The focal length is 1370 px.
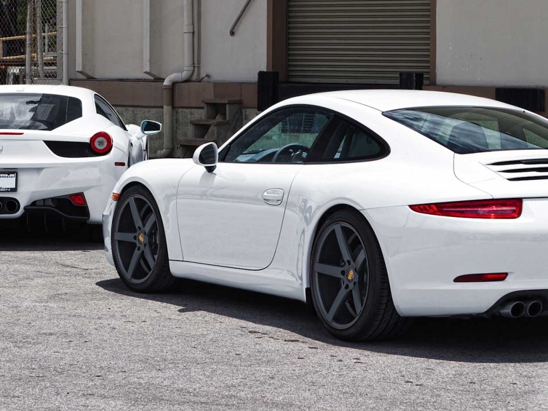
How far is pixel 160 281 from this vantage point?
8.51 meters

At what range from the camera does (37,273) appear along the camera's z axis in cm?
953

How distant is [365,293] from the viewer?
6848 millimetres

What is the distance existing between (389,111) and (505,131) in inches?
24.7

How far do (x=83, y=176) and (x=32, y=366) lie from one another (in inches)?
175

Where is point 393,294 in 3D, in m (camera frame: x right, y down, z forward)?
(0.57, 0.43, 6.61)

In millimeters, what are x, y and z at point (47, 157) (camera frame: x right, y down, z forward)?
(-1765, -371, 10652)

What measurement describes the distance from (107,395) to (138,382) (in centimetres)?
28

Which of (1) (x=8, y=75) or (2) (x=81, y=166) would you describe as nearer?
(2) (x=81, y=166)

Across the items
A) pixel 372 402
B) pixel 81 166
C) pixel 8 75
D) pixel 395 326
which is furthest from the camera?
pixel 8 75

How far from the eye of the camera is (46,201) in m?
10.6

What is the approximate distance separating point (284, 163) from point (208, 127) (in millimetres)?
11982

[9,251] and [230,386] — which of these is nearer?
[230,386]

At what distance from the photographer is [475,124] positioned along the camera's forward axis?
23.9 feet

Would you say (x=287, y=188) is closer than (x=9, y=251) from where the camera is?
Yes

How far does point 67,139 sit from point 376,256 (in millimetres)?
4708

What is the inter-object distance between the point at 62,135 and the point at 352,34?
343 inches

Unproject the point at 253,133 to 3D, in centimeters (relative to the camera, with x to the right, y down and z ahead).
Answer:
(-12, -42, 802)

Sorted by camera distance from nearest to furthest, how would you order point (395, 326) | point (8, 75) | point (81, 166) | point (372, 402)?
point (372, 402) → point (395, 326) → point (81, 166) → point (8, 75)

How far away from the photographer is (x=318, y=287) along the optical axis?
23.3 feet

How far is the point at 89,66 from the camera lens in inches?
822

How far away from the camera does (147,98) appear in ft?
66.2

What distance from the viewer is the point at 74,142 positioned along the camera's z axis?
425 inches
